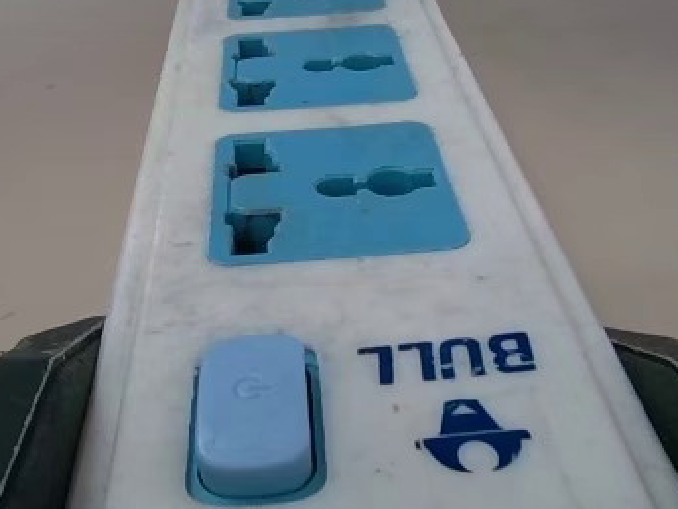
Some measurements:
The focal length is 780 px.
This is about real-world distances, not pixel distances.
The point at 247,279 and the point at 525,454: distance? 1.4in
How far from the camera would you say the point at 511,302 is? 3.3in
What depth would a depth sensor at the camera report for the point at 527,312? 3.3in
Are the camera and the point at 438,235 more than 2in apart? Yes
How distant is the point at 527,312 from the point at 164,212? 1.9in
